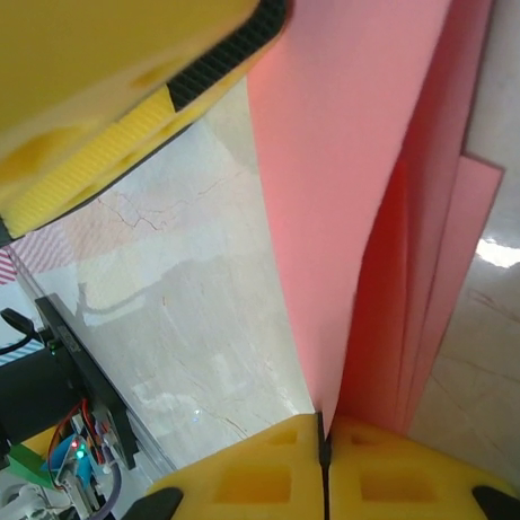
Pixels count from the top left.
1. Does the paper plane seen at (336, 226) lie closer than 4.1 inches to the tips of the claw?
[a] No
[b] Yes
b
